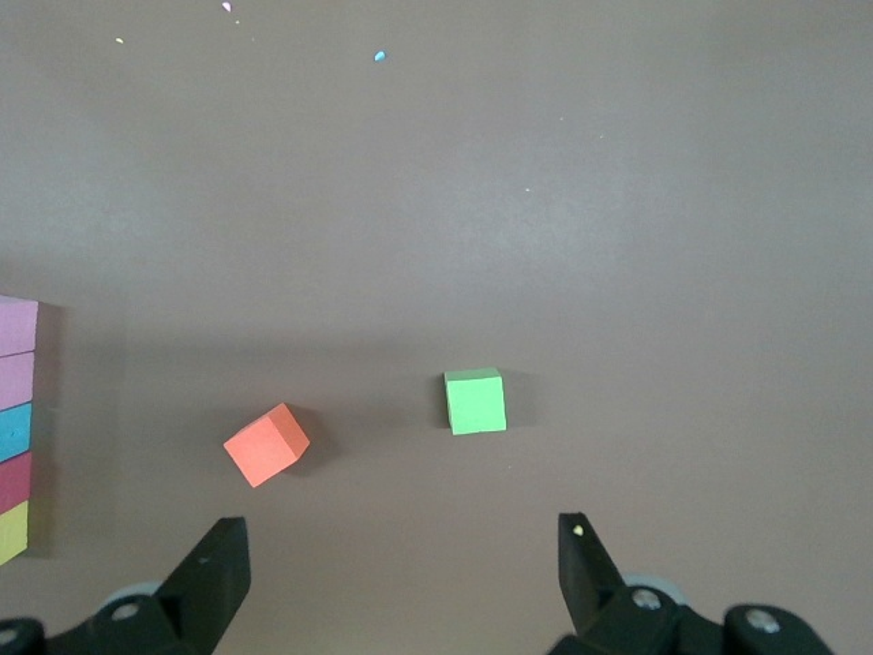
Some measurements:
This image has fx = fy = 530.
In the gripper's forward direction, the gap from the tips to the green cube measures 40 cm.
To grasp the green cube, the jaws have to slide right.
